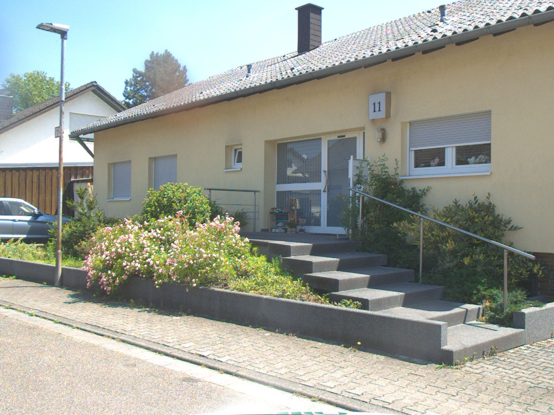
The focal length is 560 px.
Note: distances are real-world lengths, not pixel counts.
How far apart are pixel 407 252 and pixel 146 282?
415 centimetres

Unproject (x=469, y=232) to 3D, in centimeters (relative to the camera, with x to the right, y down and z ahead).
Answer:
(303, 38, 880)

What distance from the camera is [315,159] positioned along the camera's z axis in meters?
12.4

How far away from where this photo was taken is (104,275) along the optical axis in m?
9.05

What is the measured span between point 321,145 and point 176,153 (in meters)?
5.21

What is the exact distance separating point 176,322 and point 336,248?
2.86m

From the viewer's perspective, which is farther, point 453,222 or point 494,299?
point 453,222

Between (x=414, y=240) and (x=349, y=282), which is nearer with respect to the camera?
(x=349, y=282)

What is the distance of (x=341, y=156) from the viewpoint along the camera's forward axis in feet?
38.3

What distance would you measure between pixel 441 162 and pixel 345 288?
5.59 meters

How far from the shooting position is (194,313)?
26.0 ft

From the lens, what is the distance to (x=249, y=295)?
7.50 meters

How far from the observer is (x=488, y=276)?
753 centimetres

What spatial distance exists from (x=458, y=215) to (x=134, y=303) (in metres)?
5.08

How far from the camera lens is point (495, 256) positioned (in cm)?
820

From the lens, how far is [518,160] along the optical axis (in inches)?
336

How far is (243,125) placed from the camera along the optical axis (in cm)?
1353

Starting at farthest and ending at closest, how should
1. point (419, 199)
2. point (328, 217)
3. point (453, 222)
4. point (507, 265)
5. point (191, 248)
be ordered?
point (328, 217)
point (419, 199)
point (191, 248)
point (453, 222)
point (507, 265)

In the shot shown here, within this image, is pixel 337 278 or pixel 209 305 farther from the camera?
pixel 209 305

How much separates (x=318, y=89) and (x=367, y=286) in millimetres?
5305

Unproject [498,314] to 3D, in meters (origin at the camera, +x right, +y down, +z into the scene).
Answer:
(2.76, 1.27, 6.99)

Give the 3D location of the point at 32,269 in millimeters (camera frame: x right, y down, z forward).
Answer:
(-5112, 1239, 11664)

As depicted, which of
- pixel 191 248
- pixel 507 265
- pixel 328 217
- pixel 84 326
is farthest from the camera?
pixel 328 217
